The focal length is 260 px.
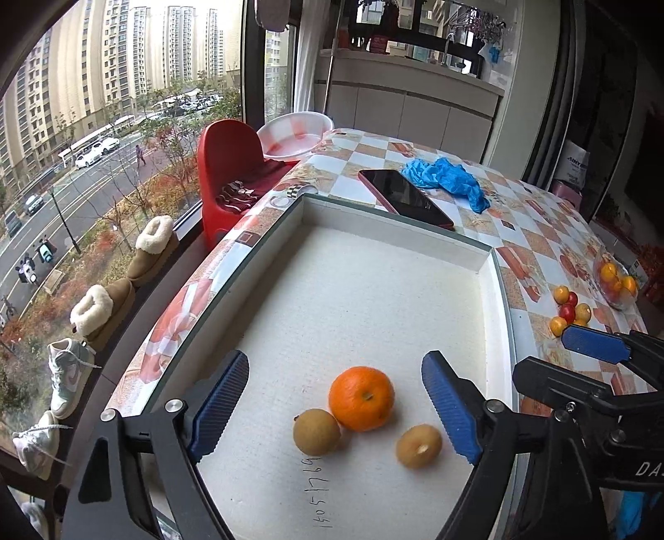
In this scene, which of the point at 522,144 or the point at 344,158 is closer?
the point at 344,158

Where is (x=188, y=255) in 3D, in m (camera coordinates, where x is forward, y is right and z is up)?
(0.830, -0.538, 0.104)

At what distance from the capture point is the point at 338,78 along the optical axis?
1170 millimetres

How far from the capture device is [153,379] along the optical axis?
0.14m

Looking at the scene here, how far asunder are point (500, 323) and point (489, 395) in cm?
5.9

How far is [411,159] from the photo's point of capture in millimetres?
475

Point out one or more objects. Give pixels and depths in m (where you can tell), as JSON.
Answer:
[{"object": "red chair", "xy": [228, 162], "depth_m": 0.762}, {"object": "tall window", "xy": [125, 104]}]

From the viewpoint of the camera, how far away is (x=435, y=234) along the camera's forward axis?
24.1cm

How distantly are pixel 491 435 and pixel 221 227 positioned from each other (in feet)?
2.87

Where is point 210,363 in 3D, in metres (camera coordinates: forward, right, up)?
(0.154, -0.085, -0.054)

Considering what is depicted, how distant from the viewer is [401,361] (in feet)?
0.56

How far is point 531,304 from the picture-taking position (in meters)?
0.22

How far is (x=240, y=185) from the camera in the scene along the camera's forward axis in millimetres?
807

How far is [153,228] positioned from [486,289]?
2.902 ft

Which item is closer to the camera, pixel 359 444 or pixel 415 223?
pixel 359 444

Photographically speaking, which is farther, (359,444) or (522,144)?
(522,144)

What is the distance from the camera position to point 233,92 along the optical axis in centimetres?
100.8

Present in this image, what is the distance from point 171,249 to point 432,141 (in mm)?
1533
